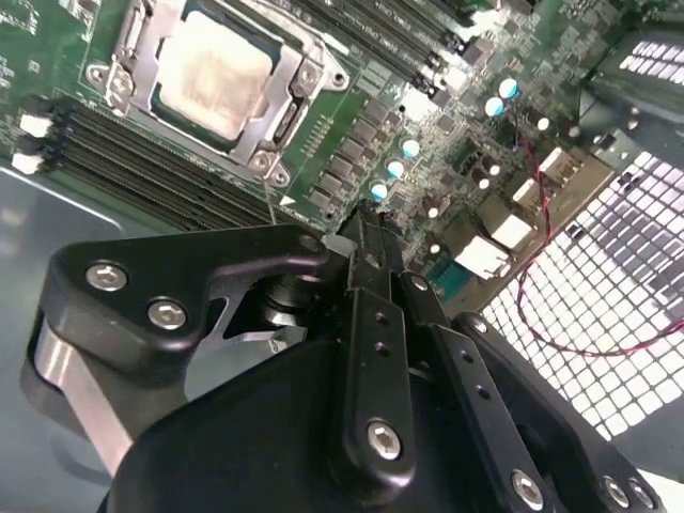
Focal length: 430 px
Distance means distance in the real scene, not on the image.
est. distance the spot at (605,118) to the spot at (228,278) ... 185 mm
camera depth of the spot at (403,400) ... 71 mm
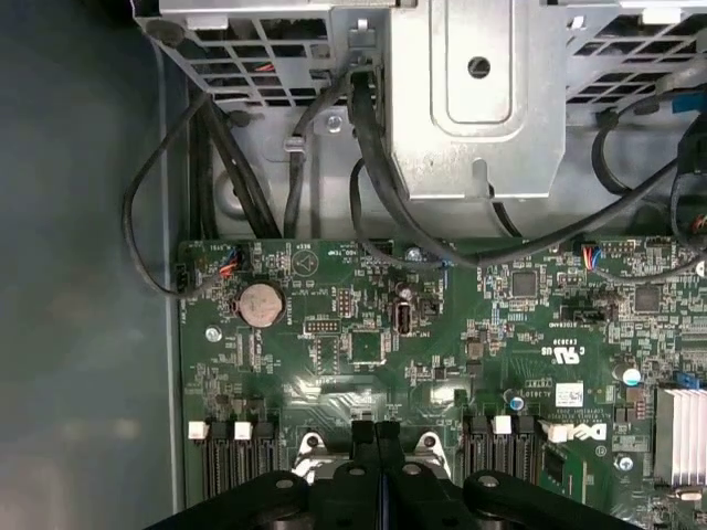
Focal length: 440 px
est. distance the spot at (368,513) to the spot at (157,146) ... 169 mm
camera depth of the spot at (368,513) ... 89 mm
